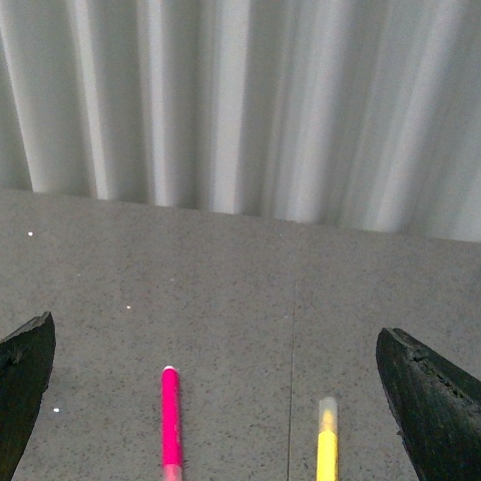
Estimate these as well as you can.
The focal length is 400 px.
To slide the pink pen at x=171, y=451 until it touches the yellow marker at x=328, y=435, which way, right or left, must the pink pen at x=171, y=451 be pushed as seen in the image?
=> Right.
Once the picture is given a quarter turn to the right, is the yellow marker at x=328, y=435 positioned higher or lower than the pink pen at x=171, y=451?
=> Lower.
